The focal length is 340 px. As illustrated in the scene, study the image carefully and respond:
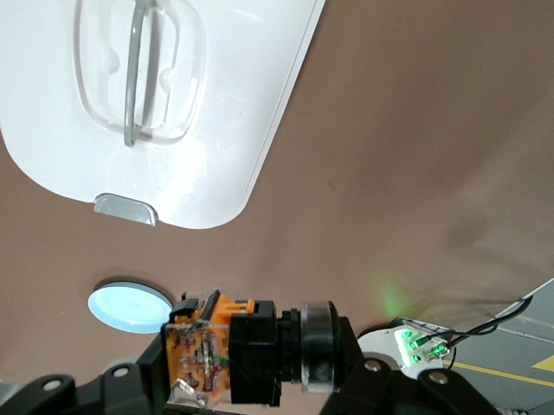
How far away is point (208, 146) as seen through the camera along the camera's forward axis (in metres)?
0.305

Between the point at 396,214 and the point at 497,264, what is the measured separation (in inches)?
10.02

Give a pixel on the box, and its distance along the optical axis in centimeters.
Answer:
(250, 95), 27.4 centimeters

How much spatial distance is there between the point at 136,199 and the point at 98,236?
0.326m

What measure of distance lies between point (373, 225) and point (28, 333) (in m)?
0.892

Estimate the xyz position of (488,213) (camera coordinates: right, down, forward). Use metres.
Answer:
(0.350, 0.009, 0.555)

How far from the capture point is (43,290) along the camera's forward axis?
28.46 inches

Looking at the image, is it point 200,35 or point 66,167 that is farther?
point 66,167

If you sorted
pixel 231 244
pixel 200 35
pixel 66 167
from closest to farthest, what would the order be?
pixel 200 35, pixel 66 167, pixel 231 244

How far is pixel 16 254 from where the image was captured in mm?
646

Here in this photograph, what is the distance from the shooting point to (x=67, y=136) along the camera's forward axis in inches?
11.90

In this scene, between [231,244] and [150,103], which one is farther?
[231,244]

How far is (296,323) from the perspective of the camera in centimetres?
13.0

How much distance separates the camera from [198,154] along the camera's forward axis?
0.311m

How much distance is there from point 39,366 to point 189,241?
0.759m

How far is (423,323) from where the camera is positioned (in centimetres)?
77.1

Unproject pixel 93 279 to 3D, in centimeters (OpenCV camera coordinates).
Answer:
(-38.8, 14.8, 69.5)

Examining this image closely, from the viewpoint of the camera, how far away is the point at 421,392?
0.101 m
